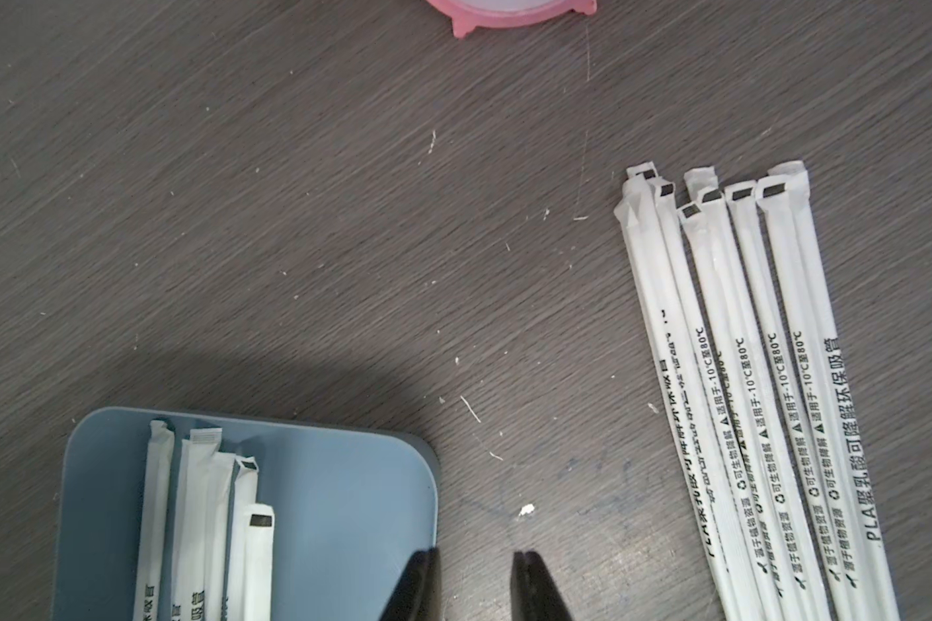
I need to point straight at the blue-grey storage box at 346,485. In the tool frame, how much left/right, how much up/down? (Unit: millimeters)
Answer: The gripper should go 78 mm to the left and 93 mm down.
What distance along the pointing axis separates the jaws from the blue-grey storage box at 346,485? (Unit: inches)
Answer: Something like 4.4 in.
